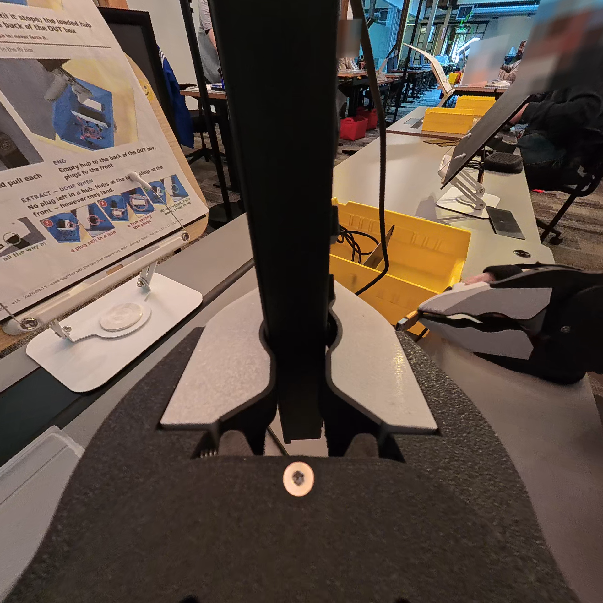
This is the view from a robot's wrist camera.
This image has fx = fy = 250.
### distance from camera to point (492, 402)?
Roughly 33.6 cm from the viewpoint.

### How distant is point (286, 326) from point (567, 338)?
My estimate is 24.5 cm.

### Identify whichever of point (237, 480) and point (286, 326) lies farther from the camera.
That's point (286, 326).

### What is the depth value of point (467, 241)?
Maybe 47.1 cm.

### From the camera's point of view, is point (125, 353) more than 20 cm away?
Yep.

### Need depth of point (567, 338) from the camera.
Close to 19.9 cm.

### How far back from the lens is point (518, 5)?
Roughly 455.7 cm.

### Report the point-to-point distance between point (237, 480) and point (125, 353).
Roughly 41.5 cm.

